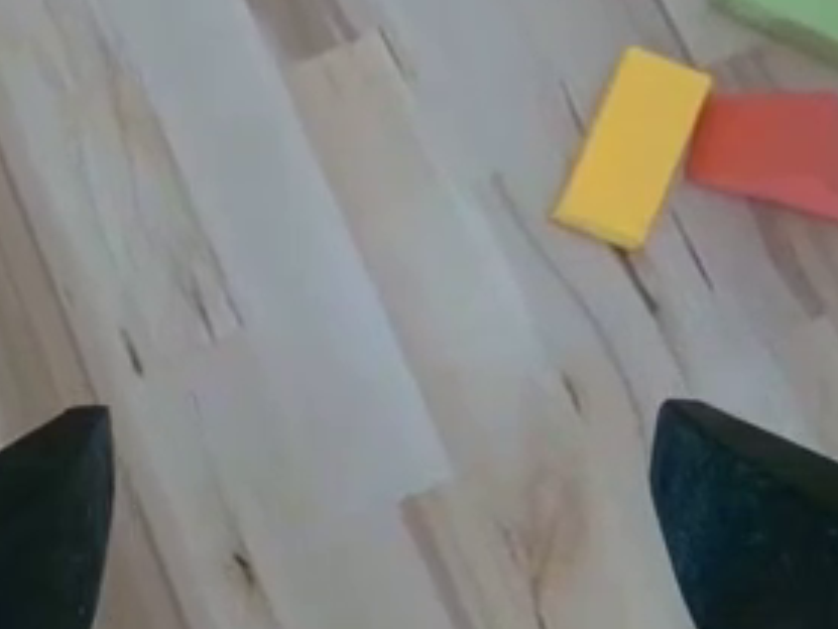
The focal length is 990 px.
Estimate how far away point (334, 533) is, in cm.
31.0
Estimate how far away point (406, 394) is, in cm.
31.7
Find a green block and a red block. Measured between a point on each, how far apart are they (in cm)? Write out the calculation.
Green block: at (824, 1), depth ≈ 31.9 cm
Red block: at (785, 155), depth ≈ 30.8 cm
Offset in the image plane ≈ 5.6 cm
Depth offset = 31.9 - 30.8 = 1.1 cm
Straight-line distance = sqrt(offset in the image plane^2 + depth offset^2) = sqrt(5.6^2 + 1.1^2) = 5.7 cm
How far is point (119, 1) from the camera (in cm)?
34.7
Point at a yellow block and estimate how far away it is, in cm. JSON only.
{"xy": [633, 146], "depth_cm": 31.4}
